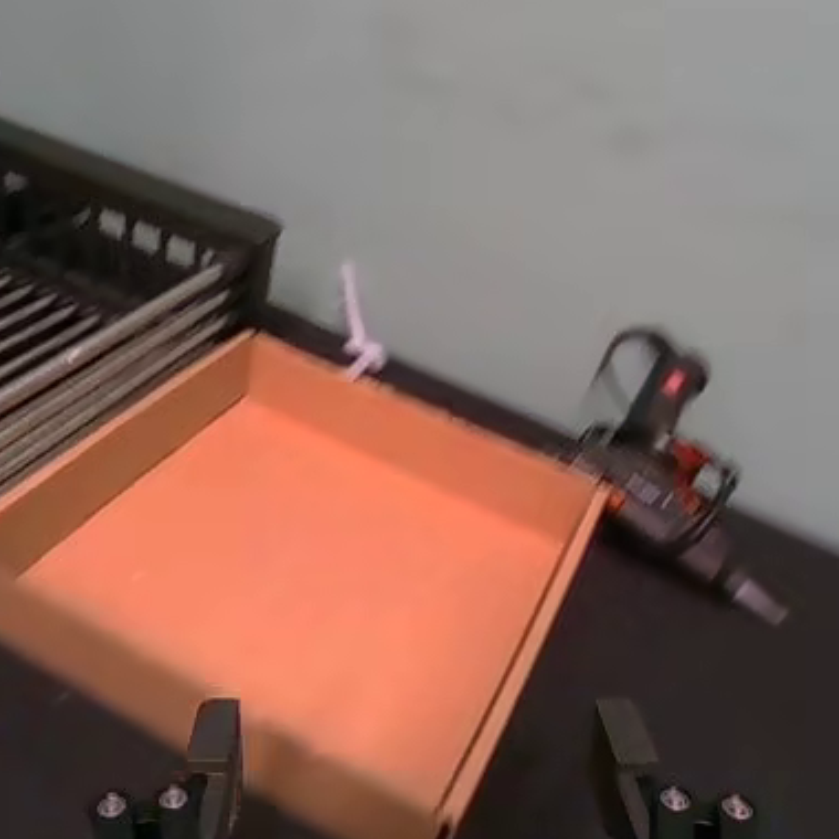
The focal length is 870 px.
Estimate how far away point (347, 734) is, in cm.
31.6
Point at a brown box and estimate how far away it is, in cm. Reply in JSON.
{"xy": [285, 539], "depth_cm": 39.1}
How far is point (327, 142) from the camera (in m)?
0.509
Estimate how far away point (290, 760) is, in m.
0.274
